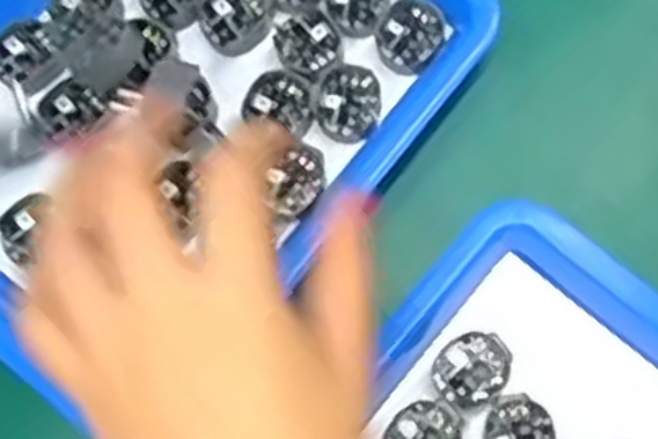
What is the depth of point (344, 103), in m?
0.39
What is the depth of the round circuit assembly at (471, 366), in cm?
36.2
